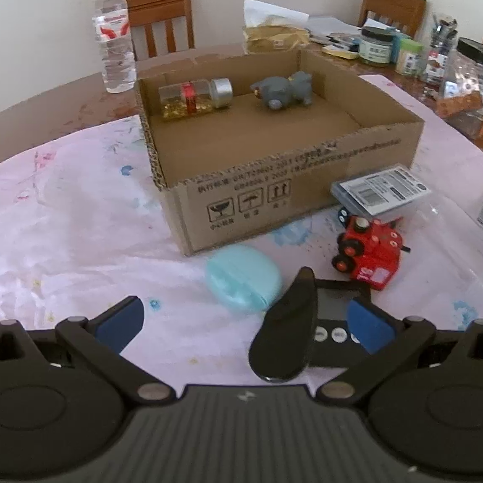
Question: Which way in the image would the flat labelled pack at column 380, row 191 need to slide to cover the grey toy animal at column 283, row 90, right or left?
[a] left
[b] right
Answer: [a]

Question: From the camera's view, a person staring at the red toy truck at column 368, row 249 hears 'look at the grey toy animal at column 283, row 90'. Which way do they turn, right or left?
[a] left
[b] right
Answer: [a]

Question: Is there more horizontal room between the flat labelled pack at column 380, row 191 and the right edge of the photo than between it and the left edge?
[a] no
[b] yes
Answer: [a]

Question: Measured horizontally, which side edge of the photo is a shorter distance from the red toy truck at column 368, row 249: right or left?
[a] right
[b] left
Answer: [a]

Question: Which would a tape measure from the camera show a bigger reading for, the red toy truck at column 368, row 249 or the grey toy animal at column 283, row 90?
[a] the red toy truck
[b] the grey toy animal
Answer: [b]

